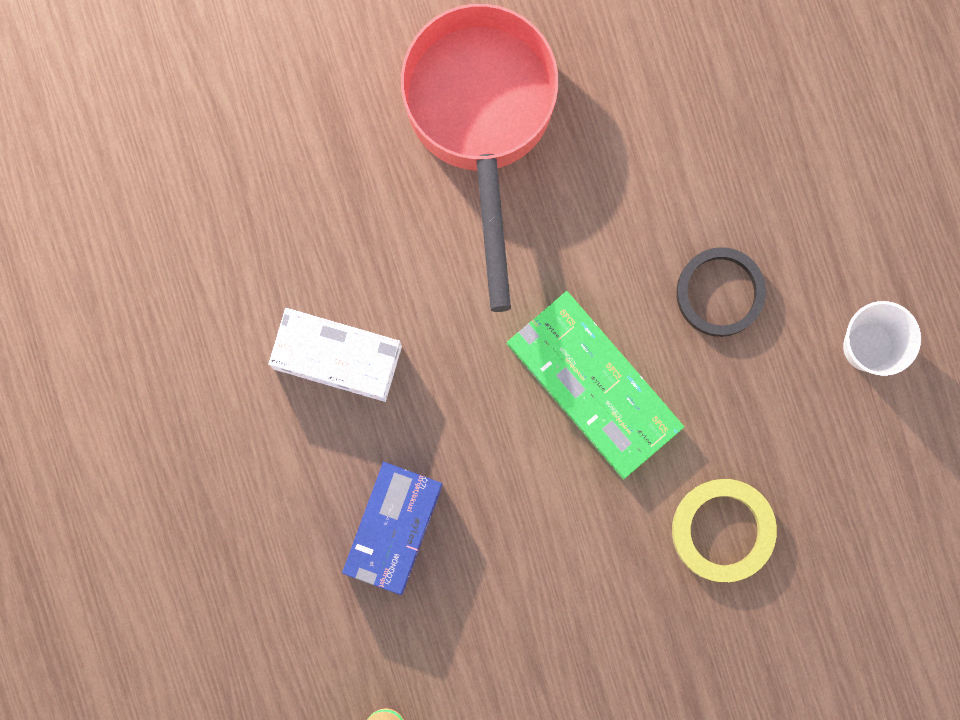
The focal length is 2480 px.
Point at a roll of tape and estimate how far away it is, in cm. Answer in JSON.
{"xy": [759, 514], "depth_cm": 270.9}
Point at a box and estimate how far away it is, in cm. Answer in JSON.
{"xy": [595, 385], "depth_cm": 271.2}
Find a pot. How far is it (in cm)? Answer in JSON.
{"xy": [481, 105], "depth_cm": 276.5}
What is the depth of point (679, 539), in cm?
270.7
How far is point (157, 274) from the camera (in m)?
2.754
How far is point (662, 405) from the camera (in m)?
2.710
